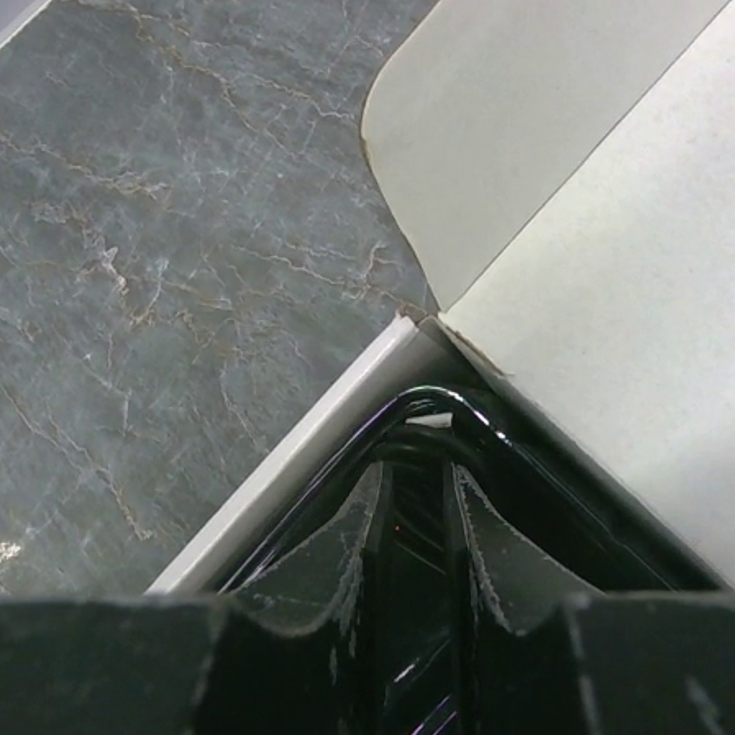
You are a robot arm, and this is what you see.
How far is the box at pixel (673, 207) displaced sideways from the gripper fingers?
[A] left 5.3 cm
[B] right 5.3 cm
B
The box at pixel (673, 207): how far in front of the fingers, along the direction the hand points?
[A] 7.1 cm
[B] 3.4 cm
B
